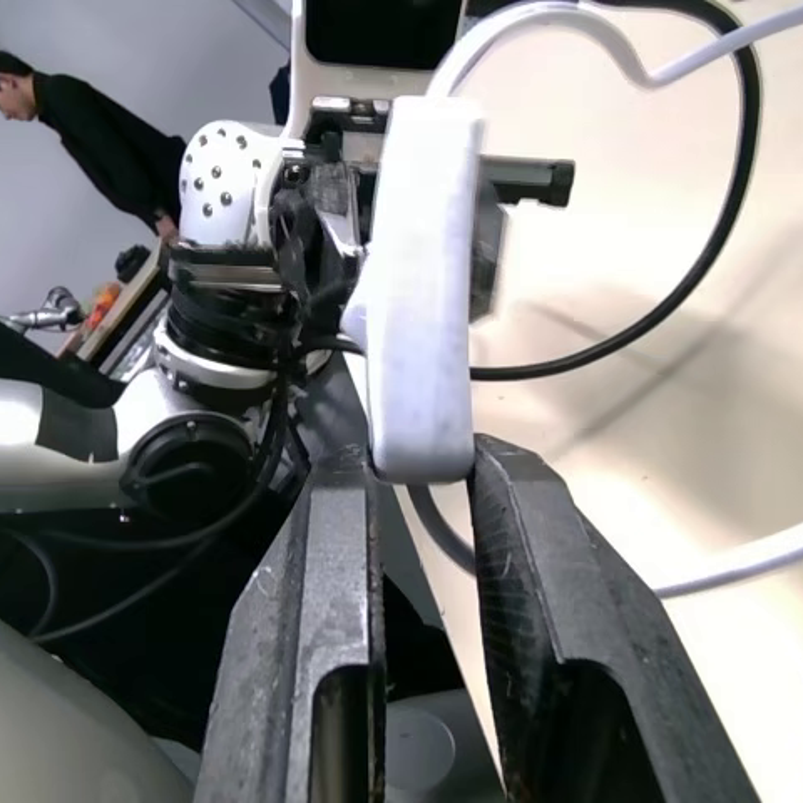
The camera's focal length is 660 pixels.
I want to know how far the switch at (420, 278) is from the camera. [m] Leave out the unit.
0.089
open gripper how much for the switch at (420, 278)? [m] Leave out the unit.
0.015
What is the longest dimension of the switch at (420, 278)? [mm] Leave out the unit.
53
